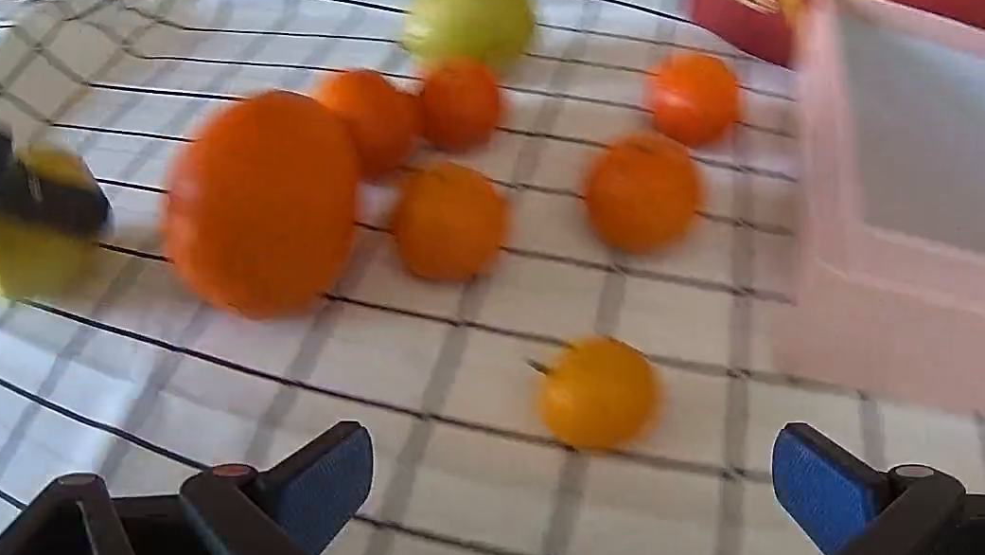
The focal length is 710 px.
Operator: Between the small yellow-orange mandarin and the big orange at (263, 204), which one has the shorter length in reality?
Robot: The small yellow-orange mandarin
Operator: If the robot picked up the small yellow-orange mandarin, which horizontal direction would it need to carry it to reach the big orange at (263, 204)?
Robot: Left
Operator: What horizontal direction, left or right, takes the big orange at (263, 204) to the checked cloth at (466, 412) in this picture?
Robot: Right
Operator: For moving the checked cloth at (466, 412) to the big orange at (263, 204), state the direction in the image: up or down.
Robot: Up
